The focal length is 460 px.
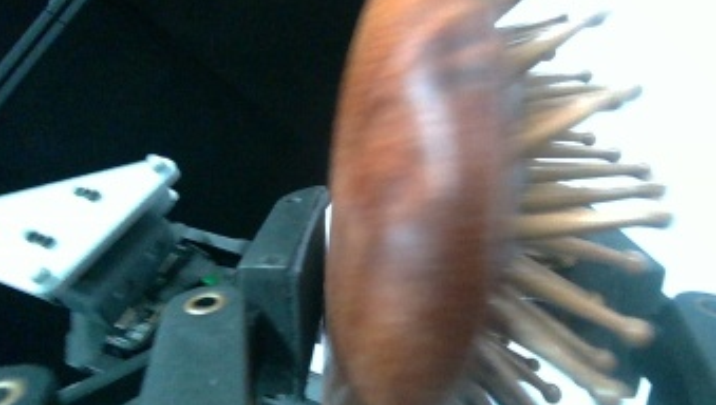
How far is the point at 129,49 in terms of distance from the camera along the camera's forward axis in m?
0.99

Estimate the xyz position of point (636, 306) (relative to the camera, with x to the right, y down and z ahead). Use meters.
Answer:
(0.045, 0.017, 0.071)

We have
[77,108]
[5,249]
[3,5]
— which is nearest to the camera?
[5,249]

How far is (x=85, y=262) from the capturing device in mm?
175

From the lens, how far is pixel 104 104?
1.00m

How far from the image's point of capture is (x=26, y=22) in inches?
35.24

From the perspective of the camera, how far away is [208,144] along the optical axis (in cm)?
114.9

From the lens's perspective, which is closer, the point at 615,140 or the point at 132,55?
the point at 615,140

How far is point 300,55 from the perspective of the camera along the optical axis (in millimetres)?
1126

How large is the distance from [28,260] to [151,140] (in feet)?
3.27

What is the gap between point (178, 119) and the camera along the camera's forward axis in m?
1.10

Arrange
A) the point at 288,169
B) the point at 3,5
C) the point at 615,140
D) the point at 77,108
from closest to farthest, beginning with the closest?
the point at 615,140 → the point at 3,5 → the point at 77,108 → the point at 288,169

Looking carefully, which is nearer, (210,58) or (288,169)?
(210,58)

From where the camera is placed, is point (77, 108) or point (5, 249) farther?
point (77, 108)

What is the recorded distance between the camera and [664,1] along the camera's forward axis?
1.042ft

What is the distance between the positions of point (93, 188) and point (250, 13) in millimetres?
975

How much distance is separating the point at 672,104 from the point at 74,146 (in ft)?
3.55

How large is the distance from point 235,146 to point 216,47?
9.55 inches

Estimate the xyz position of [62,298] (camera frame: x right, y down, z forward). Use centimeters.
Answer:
(-10.9, 3.6, 17.5)

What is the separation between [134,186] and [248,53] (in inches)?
39.04

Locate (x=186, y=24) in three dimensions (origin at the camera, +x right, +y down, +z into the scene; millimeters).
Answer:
(-372, -390, 1024)

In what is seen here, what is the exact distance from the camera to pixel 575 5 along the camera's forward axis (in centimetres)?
39.0

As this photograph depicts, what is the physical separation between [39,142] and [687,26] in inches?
43.06
